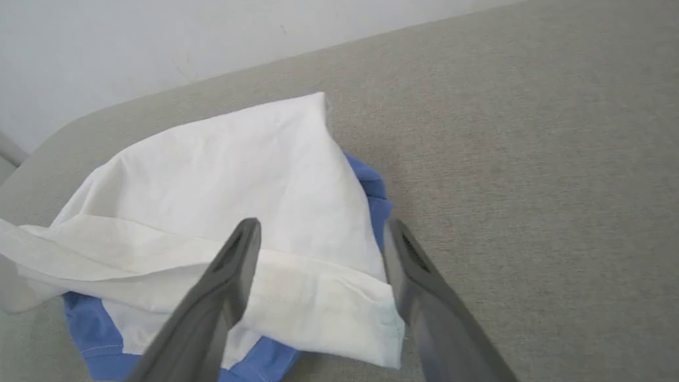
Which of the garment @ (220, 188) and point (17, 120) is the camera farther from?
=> point (17, 120)
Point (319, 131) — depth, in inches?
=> 7.9
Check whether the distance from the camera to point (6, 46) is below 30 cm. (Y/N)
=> N.
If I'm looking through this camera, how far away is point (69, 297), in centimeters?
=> 26.7
